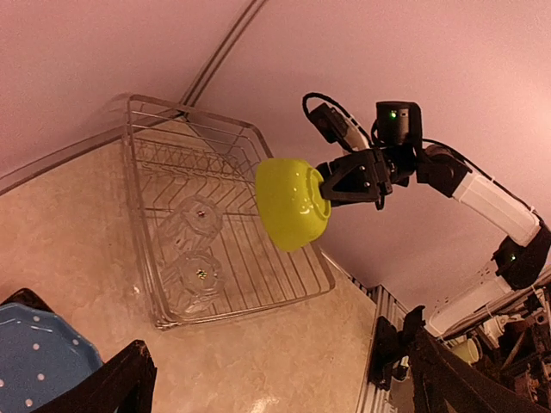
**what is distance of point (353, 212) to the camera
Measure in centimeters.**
74.5 centimeters

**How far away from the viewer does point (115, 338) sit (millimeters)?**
332 millimeters

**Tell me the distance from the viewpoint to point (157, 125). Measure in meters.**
0.638 meters

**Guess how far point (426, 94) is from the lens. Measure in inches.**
22.0 inches

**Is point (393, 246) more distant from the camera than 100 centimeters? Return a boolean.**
False

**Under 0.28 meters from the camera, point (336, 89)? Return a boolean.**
False

